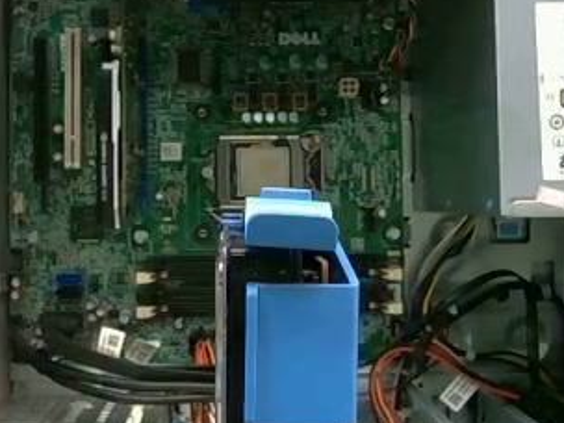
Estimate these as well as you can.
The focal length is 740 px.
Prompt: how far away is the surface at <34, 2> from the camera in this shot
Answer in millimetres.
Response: Around 442 mm

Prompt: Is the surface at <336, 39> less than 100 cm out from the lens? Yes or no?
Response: Yes

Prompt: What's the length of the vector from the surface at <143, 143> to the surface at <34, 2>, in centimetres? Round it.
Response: Around 11 cm

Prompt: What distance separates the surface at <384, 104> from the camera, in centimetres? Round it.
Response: Around 46 cm

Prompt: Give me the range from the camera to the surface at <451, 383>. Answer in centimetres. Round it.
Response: Around 43 cm

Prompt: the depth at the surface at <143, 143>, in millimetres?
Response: Around 434 mm

